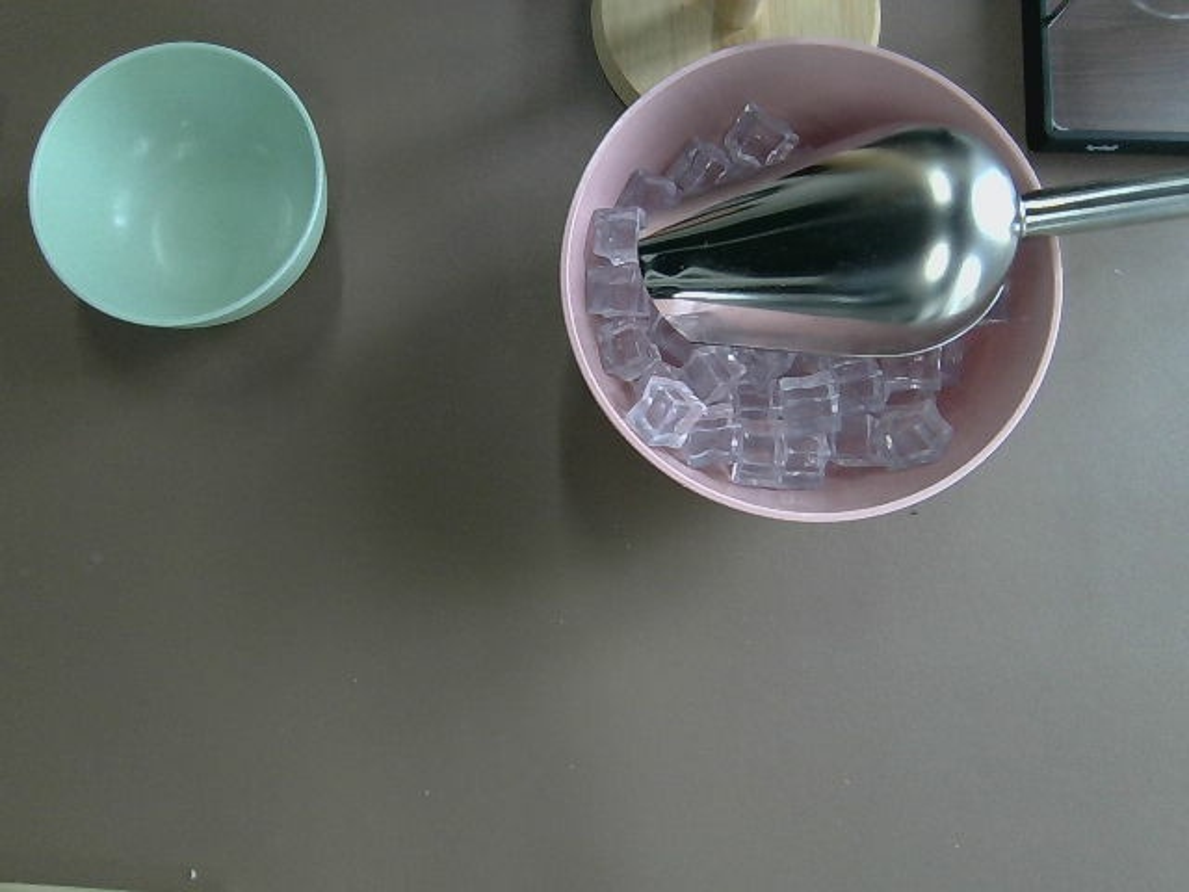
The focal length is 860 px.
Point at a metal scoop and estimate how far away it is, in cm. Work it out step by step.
Location: (868, 246)
Endpoints: (884, 132), (952, 338)
Apparent size = √((952 - 884)² + (338 - 132)²) = 217 px
Real size ≈ 8.5 cm
Distance from the camera = focal length · real size / apparent size = 860 · 8.5 / 217 = 33.7 cm
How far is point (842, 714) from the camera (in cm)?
41.4
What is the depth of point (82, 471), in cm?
43.0
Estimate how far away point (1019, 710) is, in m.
0.413
